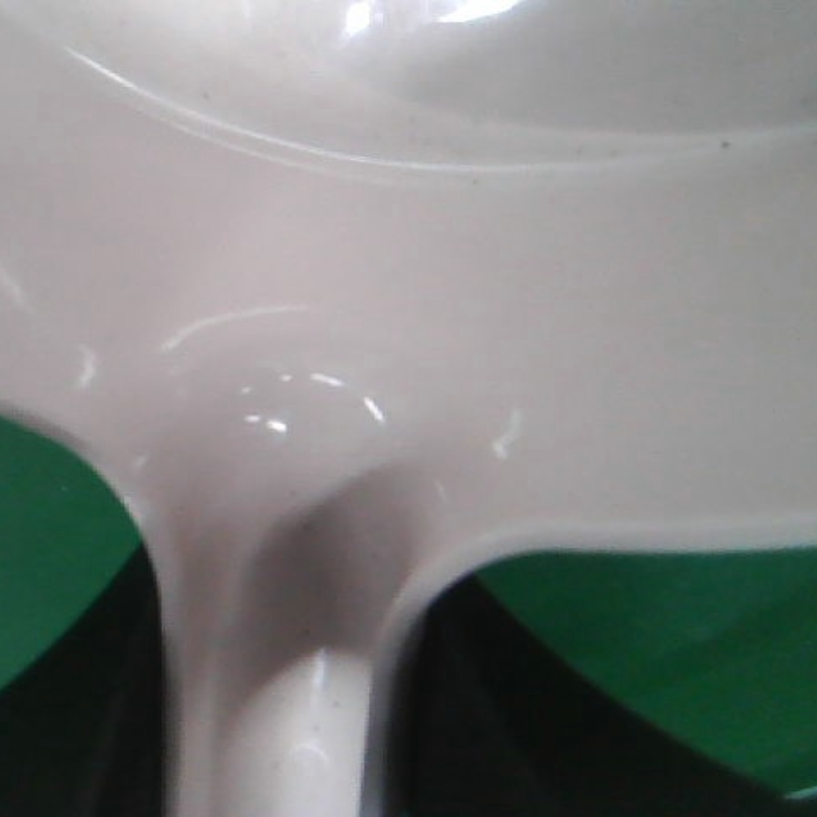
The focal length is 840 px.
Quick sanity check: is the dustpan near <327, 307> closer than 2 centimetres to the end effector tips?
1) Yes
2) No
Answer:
2
